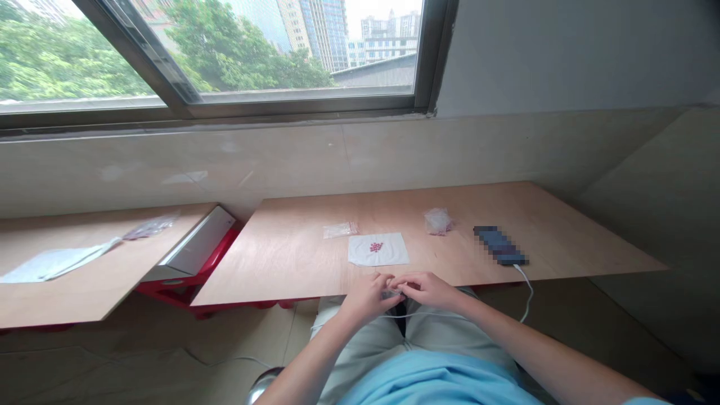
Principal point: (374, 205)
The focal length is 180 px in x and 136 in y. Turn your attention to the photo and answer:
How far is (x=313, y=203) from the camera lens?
0.77 metres

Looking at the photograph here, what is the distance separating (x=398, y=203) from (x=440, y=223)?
0.20m

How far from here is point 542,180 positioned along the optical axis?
83.5 centimetres

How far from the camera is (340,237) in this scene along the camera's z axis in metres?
0.60

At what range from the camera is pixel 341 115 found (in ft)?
1.86

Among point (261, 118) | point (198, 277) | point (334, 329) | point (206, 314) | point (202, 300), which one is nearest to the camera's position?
point (334, 329)

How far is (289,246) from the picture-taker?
58.6 cm

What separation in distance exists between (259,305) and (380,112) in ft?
4.33

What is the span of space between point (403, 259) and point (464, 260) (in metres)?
0.17

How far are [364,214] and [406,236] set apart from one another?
195 millimetres

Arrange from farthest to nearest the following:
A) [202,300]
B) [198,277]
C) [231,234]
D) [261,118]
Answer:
1. [231,234]
2. [198,277]
3. [261,118]
4. [202,300]

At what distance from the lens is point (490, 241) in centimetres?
56.3

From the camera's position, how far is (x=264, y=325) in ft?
3.13

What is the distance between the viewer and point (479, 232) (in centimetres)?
59.8

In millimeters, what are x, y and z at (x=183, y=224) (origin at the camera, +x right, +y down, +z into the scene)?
(-740, 98, 708)

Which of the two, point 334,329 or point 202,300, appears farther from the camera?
point 202,300

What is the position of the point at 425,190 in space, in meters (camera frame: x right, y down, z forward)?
(0.222, -0.088, 0.817)

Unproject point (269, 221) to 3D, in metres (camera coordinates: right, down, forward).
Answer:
(-0.399, 0.084, 0.691)

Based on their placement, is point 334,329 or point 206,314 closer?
point 334,329

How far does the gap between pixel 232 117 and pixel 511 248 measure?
38.86 inches

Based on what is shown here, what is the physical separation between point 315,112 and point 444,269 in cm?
71.6

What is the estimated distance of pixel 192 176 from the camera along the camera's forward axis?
0.78 meters

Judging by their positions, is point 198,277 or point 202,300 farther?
point 198,277
